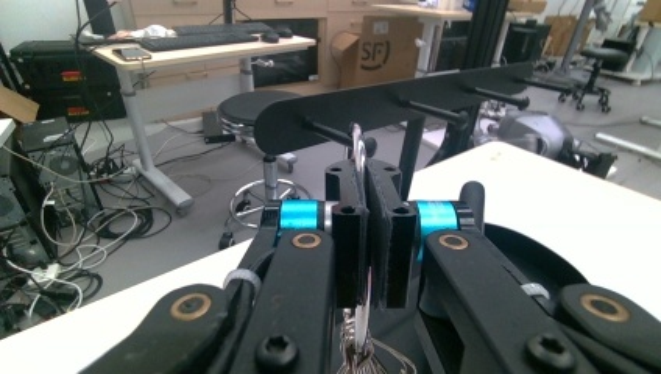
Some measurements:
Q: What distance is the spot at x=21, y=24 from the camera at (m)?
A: Approx. 2.039 meters
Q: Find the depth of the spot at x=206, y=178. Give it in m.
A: Approx. 1.661 meters
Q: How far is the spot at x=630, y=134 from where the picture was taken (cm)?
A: Approx. 233.7 centimeters
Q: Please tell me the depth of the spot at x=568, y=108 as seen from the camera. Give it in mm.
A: Approx. 2773 millimeters
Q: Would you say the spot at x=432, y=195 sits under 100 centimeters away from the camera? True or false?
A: True
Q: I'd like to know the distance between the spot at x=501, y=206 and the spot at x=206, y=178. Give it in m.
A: Approx. 1.481 meters
